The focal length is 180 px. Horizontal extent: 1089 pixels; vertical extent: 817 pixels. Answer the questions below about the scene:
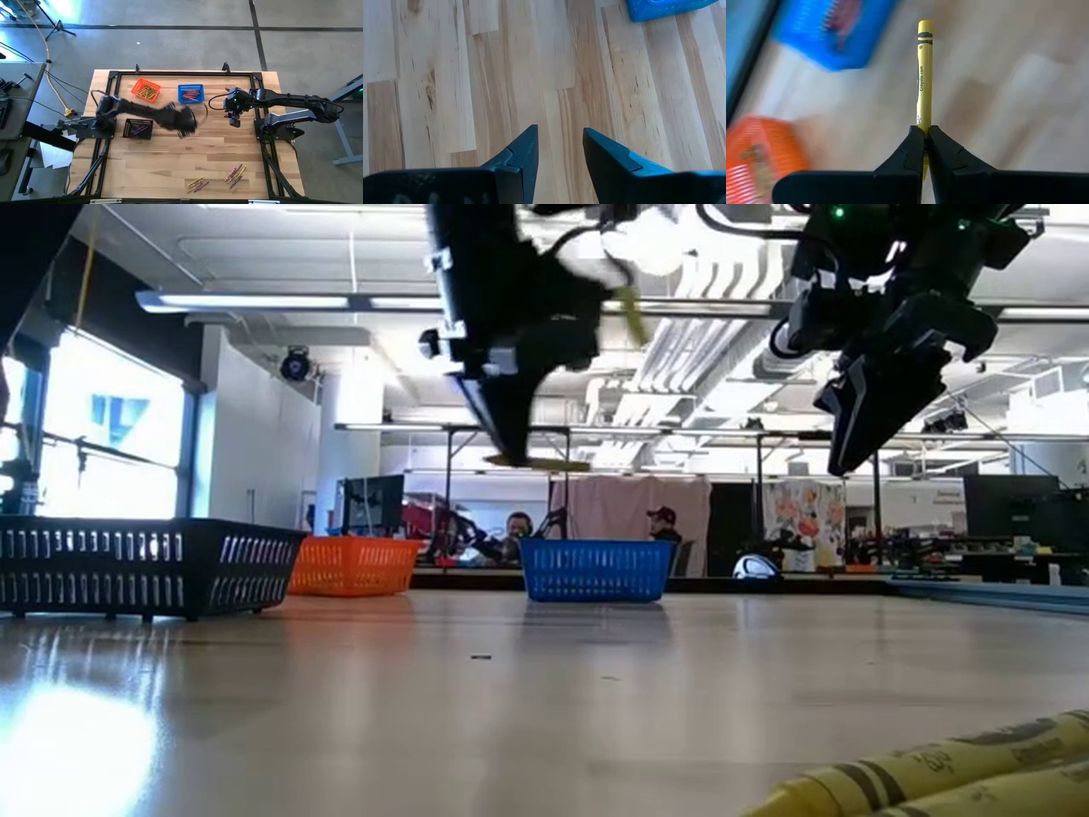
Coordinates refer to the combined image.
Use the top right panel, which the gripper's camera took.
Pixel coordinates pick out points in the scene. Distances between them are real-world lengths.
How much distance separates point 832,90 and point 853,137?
0.07m

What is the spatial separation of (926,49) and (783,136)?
0.864 ft

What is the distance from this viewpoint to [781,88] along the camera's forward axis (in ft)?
0.96

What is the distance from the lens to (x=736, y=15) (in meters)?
0.33

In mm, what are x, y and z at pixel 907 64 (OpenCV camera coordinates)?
(-1, -47, 223)

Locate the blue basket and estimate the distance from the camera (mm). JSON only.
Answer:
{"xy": [833, 34], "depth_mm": 256}

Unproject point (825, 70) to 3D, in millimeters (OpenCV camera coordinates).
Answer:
(-120, -47, 265)

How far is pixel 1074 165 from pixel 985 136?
78 millimetres

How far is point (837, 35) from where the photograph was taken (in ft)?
0.82

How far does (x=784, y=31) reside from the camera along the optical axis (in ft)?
0.74

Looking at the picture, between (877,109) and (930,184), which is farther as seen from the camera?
(877,109)

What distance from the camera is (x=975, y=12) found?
199 mm

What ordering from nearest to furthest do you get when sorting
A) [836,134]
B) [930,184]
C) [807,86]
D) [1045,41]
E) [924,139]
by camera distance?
[924,139]
[1045,41]
[930,184]
[836,134]
[807,86]

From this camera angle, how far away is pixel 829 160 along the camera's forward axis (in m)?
0.26

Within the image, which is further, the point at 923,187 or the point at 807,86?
the point at 807,86

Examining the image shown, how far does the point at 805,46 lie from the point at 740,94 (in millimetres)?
213

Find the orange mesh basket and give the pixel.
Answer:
(759,153)

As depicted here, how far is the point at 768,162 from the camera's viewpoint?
283 millimetres

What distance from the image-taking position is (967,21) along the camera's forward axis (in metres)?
0.20

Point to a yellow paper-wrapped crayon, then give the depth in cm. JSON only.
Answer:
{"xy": [923, 74], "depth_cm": 9.9}
